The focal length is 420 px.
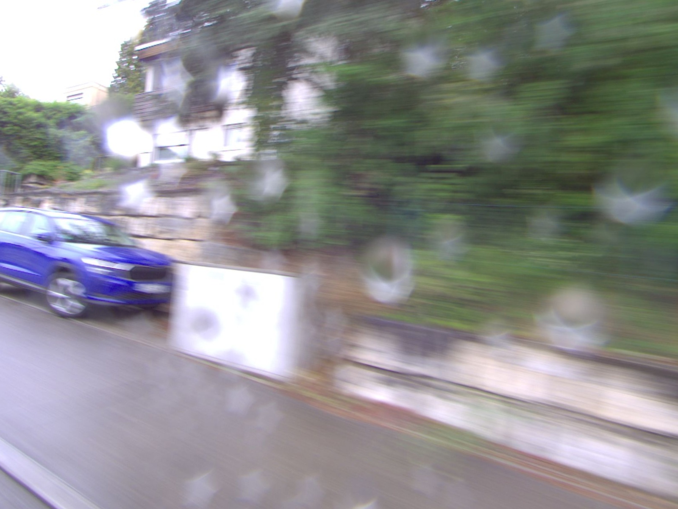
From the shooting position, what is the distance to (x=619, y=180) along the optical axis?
498cm

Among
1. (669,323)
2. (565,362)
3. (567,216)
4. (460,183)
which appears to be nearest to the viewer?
(565,362)

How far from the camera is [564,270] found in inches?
190

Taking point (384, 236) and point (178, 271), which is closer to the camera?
point (384, 236)

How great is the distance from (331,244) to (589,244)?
342cm

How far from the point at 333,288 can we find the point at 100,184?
9.78 meters

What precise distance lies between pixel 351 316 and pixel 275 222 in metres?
2.17

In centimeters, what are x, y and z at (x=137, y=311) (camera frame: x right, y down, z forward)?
(-384, 103, 778)

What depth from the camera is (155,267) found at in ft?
22.5

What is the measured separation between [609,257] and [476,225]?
1.96 metres

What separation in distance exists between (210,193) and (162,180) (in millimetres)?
4005

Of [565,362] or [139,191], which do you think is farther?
[139,191]

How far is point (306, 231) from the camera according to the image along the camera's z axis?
654 cm

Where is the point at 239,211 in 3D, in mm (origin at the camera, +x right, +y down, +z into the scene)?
(-1720, -719, 7170)

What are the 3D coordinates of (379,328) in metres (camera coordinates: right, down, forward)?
(0.41, 0.73, 4.29)

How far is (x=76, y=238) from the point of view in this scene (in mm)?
8119

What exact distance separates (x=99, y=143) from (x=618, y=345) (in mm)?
20947

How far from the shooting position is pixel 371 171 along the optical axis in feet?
20.5

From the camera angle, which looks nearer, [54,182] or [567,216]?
[567,216]

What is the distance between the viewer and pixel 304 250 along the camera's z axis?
6.63 meters

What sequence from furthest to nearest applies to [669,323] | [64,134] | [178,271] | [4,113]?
[64,134], [4,113], [178,271], [669,323]

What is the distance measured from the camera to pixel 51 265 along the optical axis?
21.3 feet

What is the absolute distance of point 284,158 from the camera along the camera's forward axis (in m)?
6.15
